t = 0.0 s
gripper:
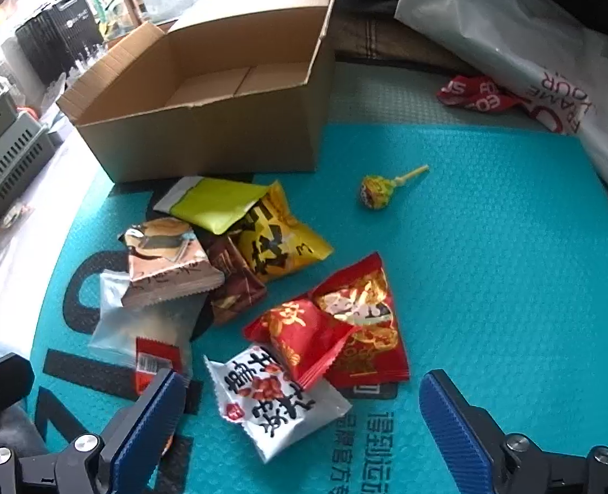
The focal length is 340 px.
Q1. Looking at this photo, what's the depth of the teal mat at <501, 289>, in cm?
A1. 21.2

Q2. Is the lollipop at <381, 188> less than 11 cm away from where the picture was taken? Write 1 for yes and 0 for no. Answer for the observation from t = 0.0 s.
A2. 0

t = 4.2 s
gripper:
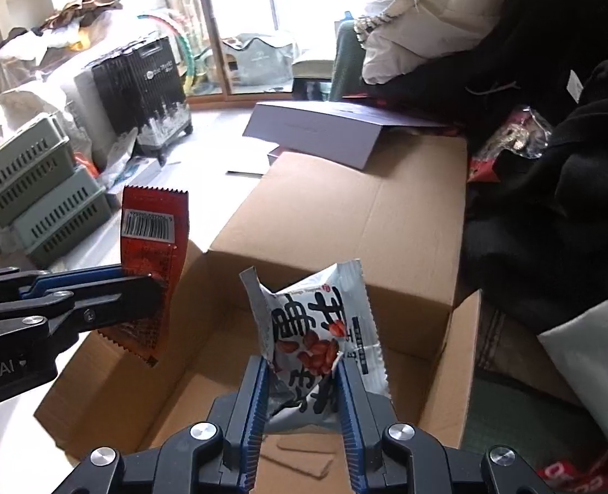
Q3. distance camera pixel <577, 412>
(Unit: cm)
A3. 22.0

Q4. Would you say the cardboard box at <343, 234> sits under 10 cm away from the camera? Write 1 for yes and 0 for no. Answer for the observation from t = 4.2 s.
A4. 0

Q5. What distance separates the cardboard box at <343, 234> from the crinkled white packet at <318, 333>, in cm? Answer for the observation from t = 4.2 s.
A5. 19.0

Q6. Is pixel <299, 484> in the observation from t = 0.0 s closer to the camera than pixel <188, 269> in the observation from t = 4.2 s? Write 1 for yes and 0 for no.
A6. 1

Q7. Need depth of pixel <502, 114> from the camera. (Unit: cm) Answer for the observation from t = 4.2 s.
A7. 35.1

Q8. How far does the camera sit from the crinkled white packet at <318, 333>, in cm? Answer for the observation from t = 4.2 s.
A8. 11.7

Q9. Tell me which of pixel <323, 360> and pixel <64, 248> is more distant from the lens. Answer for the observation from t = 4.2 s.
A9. pixel <64, 248>

